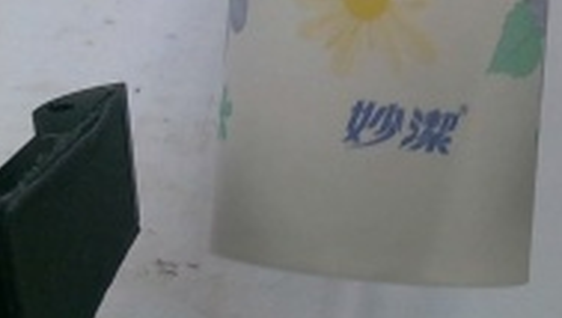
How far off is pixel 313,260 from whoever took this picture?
about 0.096 m
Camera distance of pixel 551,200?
about 0.242 m
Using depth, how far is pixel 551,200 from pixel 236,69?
about 0.180 m
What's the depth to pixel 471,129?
about 0.094 m
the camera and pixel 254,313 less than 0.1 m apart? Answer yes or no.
no
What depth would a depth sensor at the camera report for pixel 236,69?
about 0.103 m
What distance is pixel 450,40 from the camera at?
about 0.091 m
